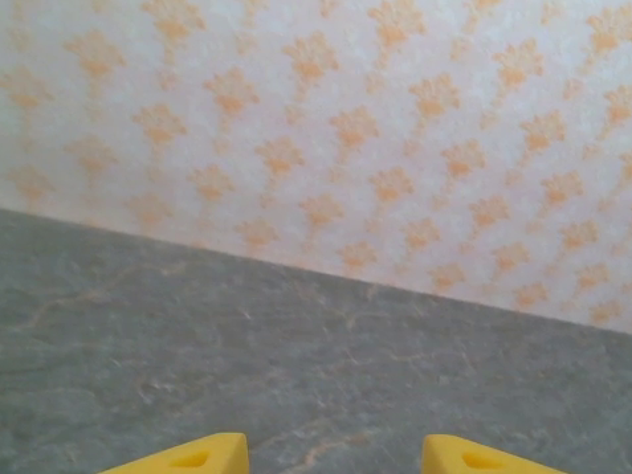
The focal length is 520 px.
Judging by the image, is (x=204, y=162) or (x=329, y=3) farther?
(x=204, y=162)

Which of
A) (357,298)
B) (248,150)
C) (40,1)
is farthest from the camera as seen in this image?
(357,298)

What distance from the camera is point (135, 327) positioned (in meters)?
0.58

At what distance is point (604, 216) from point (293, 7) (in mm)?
489

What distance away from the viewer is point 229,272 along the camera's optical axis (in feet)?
2.26

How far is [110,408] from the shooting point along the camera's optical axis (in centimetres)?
50.4

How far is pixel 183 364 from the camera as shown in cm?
56.5

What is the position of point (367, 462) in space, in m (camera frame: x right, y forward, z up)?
(0.055, 0.541, -0.241)

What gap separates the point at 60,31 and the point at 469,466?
1.927 ft

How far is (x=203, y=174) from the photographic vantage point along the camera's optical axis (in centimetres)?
64.4

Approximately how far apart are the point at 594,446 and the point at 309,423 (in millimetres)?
387

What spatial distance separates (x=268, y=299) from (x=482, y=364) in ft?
1.01

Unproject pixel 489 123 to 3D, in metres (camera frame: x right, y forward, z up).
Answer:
(0.201, 0.605, 0.131)

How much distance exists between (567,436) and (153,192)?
2.019 ft

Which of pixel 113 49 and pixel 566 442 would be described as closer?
pixel 113 49

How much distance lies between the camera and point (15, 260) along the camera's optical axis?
60.1 centimetres

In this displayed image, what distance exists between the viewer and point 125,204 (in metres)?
0.67

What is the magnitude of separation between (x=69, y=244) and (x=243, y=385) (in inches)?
11.06

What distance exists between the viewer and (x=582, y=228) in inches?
27.91

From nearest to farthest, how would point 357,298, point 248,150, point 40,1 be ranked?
point 40,1, point 248,150, point 357,298

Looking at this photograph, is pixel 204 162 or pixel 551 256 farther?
pixel 551 256

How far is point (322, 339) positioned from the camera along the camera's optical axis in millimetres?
649

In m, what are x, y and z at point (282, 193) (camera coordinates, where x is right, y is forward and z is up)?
(-0.041, 0.665, 0.054)
